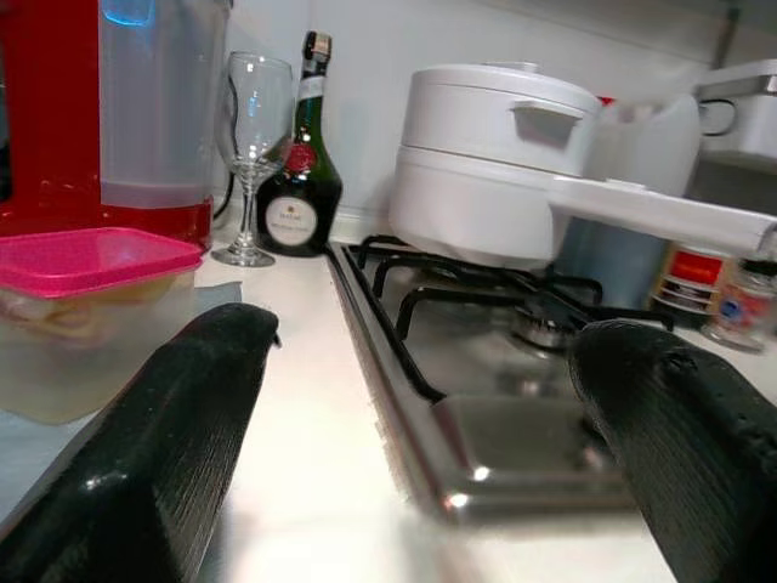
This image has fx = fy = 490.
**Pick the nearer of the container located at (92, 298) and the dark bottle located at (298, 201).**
I'd say the container.

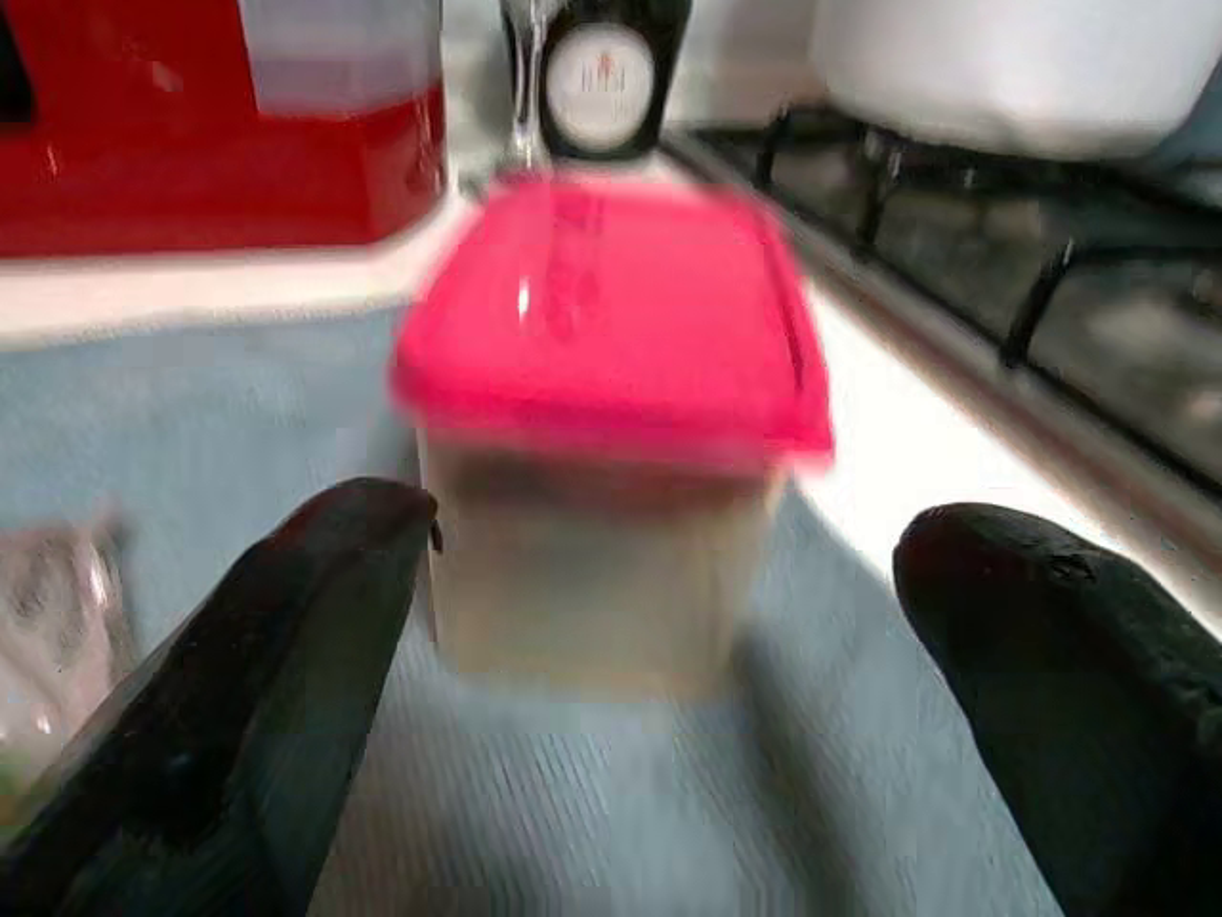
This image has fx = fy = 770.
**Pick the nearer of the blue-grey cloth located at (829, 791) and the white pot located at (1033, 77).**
I'd say the blue-grey cloth.

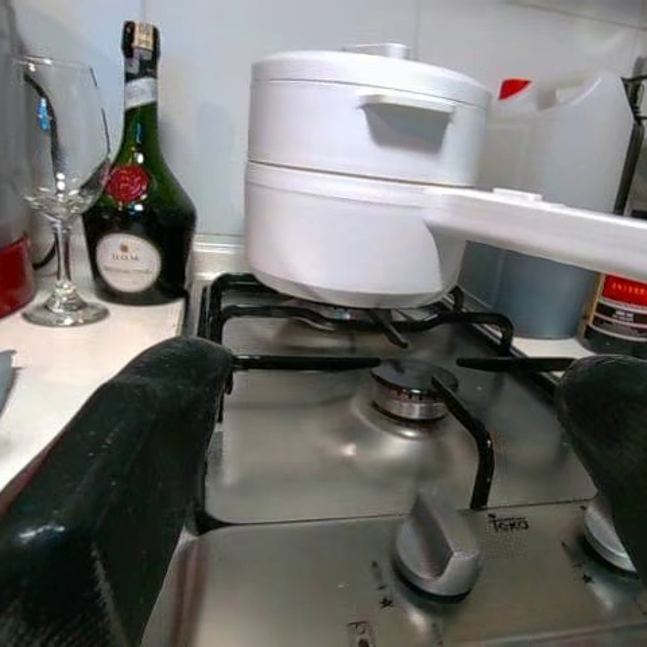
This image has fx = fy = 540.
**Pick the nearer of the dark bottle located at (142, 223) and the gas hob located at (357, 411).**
I'd say the gas hob.

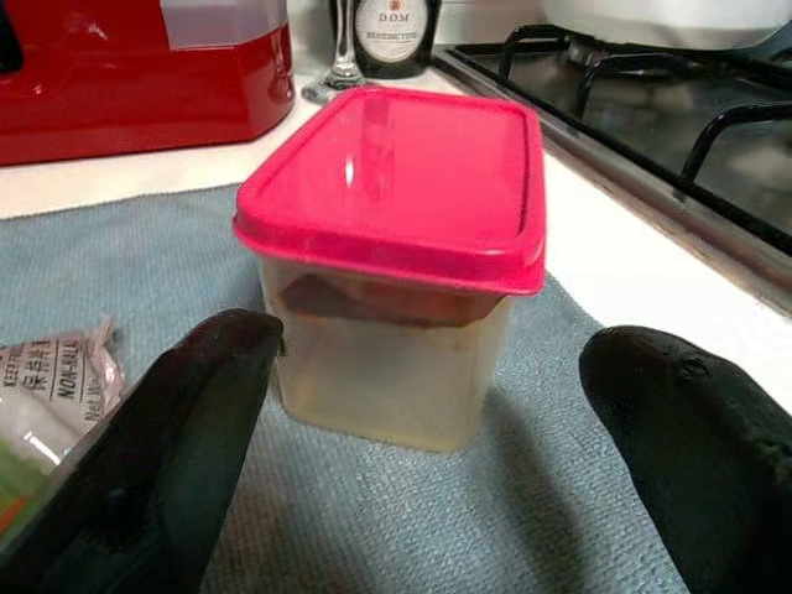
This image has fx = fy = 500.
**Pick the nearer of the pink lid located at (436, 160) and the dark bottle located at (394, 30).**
I'd say the pink lid.

